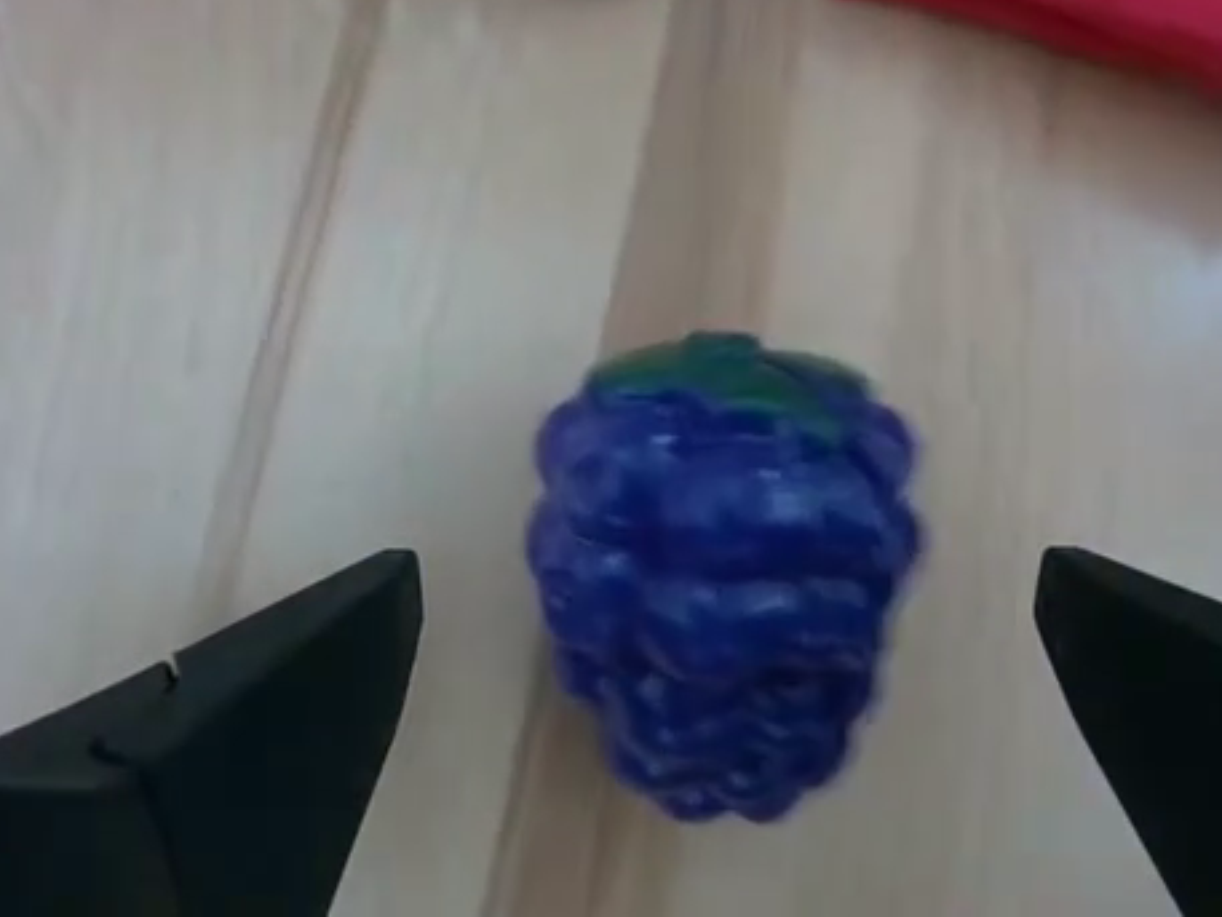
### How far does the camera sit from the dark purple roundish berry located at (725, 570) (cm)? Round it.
The dark purple roundish berry located at (725, 570) lies at roughly 9 centimetres from the camera.

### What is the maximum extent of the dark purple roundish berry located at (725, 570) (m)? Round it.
The actual length of the dark purple roundish berry located at (725, 570) is close to 0.06 metres.

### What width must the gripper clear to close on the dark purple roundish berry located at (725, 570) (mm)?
The width of the dark purple roundish berry located at (725, 570) is 41 millimetres.

